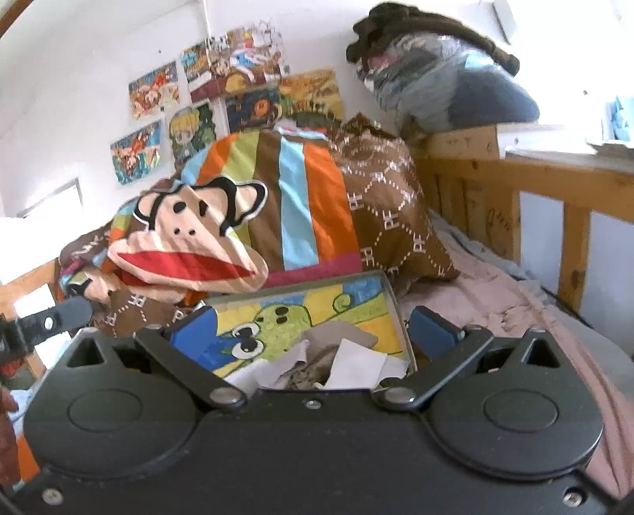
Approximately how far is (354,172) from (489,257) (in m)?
0.34

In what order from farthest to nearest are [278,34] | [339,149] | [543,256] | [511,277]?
[278,34] > [339,149] > [511,277] > [543,256]

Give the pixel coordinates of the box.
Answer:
[392, 313]

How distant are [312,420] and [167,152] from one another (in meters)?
1.67

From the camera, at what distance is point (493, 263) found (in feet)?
1.85

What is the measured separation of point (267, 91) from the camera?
4.004ft

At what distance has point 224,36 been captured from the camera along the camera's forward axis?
45.06 inches

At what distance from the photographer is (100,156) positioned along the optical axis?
144.2 cm

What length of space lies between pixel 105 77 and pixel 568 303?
223.8 cm

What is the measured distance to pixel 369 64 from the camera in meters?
0.92

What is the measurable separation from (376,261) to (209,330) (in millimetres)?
471

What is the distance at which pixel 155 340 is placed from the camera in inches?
3.08

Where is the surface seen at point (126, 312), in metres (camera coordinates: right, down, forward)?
(-0.403, 0.131, 0.548)

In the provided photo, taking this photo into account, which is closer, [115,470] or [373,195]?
[115,470]

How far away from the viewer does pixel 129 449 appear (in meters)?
0.04

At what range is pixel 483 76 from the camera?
0.63m

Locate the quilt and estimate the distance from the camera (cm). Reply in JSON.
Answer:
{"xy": [301, 206], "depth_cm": 59.4}

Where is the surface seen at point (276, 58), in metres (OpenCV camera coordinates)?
(-0.175, -0.869, 1.154)

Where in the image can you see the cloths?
(356, 361)

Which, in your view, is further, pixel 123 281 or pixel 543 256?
pixel 123 281
